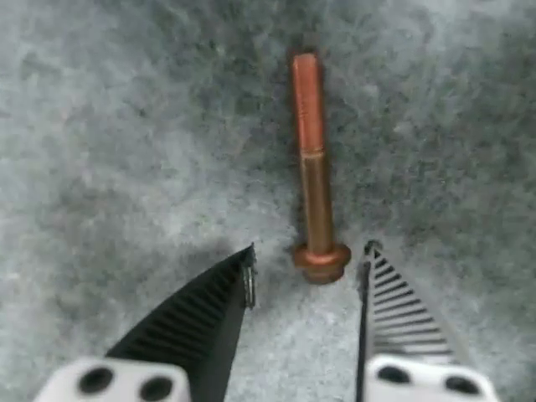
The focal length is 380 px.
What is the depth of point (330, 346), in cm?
17.8
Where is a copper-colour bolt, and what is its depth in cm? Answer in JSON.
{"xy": [322, 259], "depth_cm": 14.3}
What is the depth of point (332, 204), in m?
0.141
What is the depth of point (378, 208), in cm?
14.6
